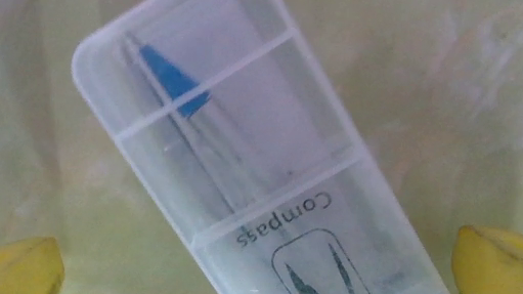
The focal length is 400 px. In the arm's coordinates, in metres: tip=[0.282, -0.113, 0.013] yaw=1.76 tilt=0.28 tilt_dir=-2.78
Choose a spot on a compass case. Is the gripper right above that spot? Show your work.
Compass case: pixel (246, 157)
Spot straight below the gripper: (256, 242)
Error right in the picture ≈ -0.002 m
Error up in the picture ≈ 0.022 m
Picture right, in the arm's axes = (cos(yaw), sin(yaw)) = (cos(1.76), sin(1.76)) = (-0.188, 0.982)
Picture up, in the arm's axes = (-sin(yaw), cos(yaw)) = (-0.982, -0.188)
Move = error right × picture right + error up × picture up = -0.002 × (-0.188, 0.982) + 0.022 × (-0.982, -0.188) = (-0.021, -0.006) m
New position = tip + move = (0.282, -0.113) + (-0.021, -0.006) = (0.261, -0.119) m
Distance to move = √((-0.021)² + (-0.006)²) = 0.022 m
Lined up (within 0.02 m)? 0.022 ≥ 0.02, so no
